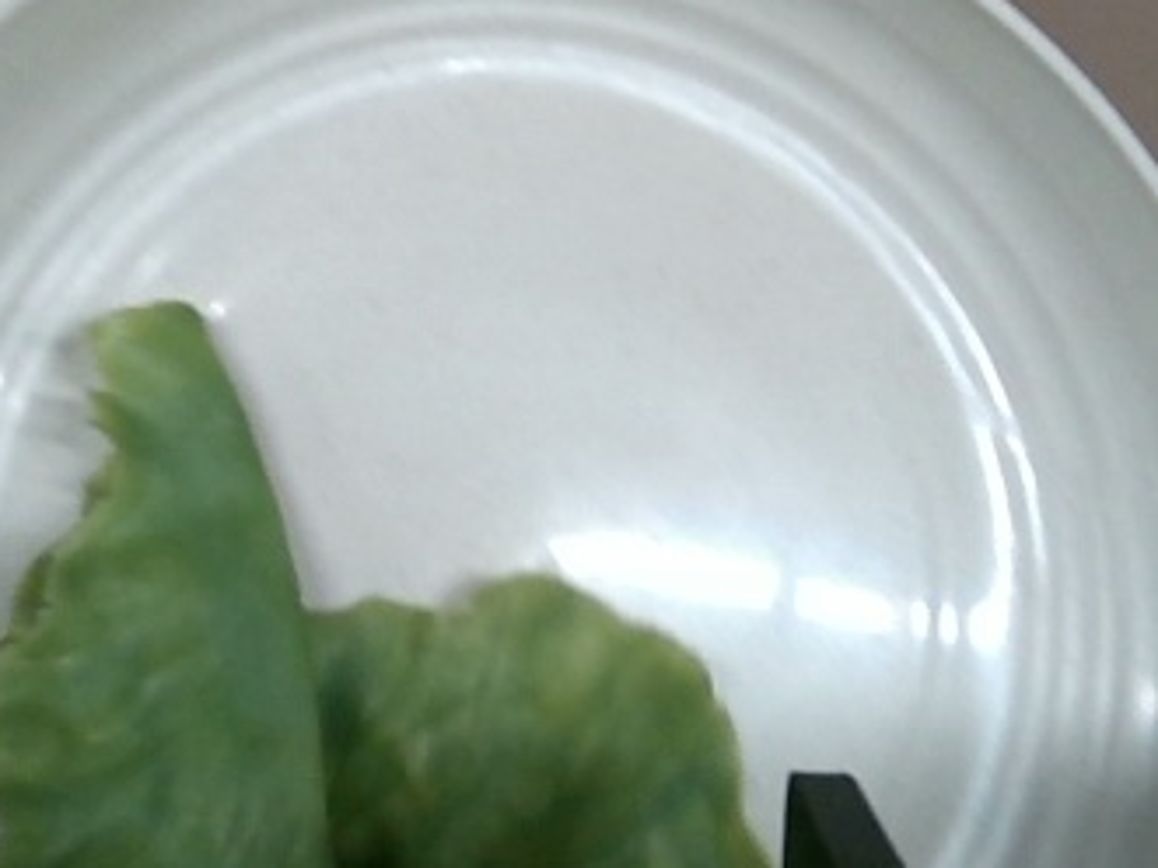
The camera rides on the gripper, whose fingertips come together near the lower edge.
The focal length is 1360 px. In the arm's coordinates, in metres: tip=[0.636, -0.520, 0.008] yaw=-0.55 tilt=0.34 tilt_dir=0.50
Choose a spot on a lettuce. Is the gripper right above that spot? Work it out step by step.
Lettuce: at (393, 834)
Going straight down, the gripper lands at: (387, 835)
Gap right in the image ≈ 0.001 m
Gap up in the image ≈ 0.000 m
Image right, in the arm's axes = (cos(yaw), sin(yaw)) = (cos(-0.55), sin(-0.55)) = (0.853, -0.523)
Image up, in the arm's axes = (-sin(yaw), cos(yaw)) = (0.523, 0.853)
Move = gap right × image right + gap up × image up = 0.001 × (0.853, -0.523) + 0.000 × (0.523, 0.853) = (0.001, -0.001) m
Target = tip + move = (0.636, -0.520) + (0.001, -0.001) = (0.637, -0.521) m
Distance to move = √(0.001² + (-0.001)²) = 0.001 m
Lined up (within 0.02 m)? 0.001 < 0.02, so yes
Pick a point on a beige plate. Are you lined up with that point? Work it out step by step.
Beige plate: at (743, 274)
Going straight down, the gripper lands at: (387, 835)
Gap right in the image ≈ 0.052 m
Gap up in the image ≈ 0.073 m
Image right, in the arm's axes = (cos(yaw), sin(yaw)) = (cos(-0.55), sin(-0.55)) = (0.853, -0.523)
Image up, in the arm's axes = (-sin(yaw), cos(yaw)) = (0.523, 0.853)
Move = gap right × image right + gap up × image up = 0.052 × (0.853, -0.523) + 0.073 × (0.523, 0.853) = (0.083, 0.035) m
Target = tip + move = (0.636, -0.520) + (0.083, 0.035) = (0.719, -0.485) m
Distance to move = √(0.083² + 0.035²) = 0.090 m
Lined up (within 0.02 m)? 0.090 ≥ 0.02, so no
